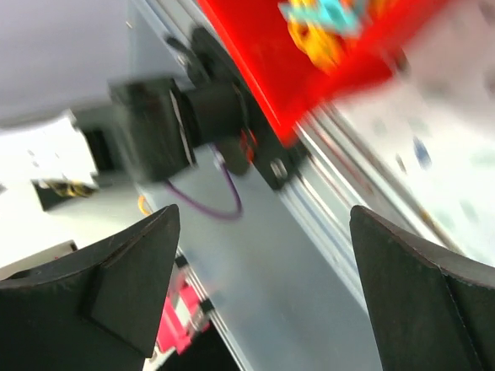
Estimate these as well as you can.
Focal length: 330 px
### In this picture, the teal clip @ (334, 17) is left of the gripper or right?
Right

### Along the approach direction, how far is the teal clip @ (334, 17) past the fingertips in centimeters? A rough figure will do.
10 centimetres

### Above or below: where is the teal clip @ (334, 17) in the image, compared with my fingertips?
Above

